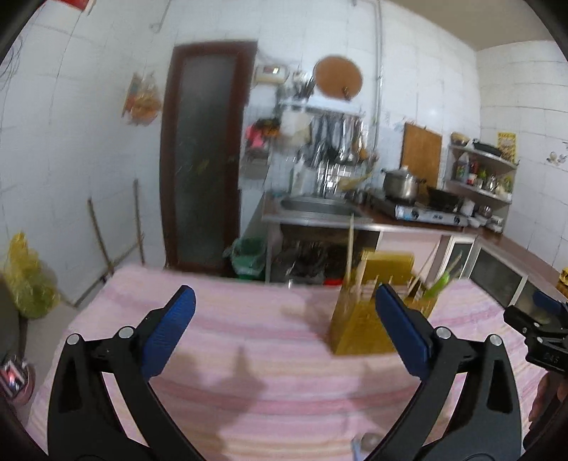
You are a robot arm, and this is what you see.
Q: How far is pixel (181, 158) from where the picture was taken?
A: 1.446m.
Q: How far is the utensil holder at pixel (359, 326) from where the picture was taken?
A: 0.286m.
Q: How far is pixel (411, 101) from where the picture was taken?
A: 1.347m.
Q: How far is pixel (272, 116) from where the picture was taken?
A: 1.367m.
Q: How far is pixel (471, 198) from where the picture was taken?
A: 1.561m.
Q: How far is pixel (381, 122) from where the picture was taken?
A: 1.402m.
